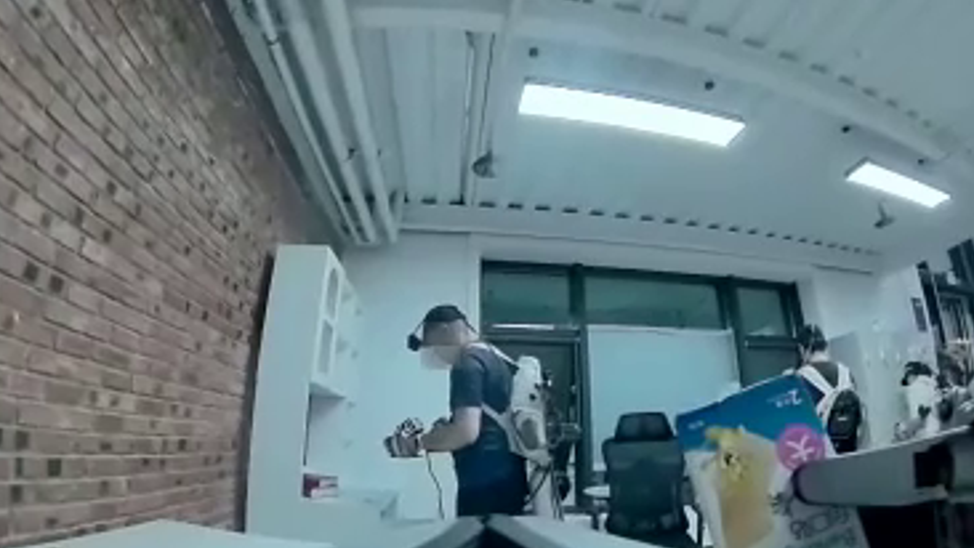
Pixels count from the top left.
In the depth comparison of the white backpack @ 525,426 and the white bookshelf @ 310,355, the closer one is the white backpack.
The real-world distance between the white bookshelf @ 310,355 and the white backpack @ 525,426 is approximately 99.8 cm.
